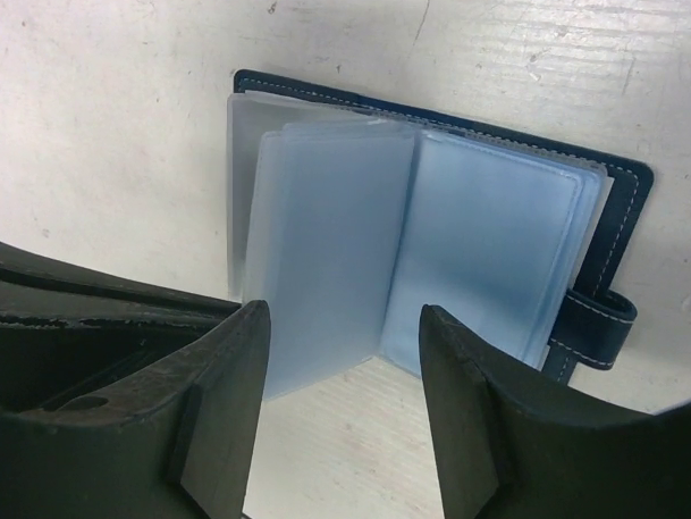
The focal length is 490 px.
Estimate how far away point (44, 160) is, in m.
0.310
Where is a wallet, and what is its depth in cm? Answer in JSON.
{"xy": [404, 208], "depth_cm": 17.8}
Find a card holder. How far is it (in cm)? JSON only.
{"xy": [598, 312], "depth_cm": 15.8}
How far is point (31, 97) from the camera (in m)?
0.298
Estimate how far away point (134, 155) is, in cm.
26.5
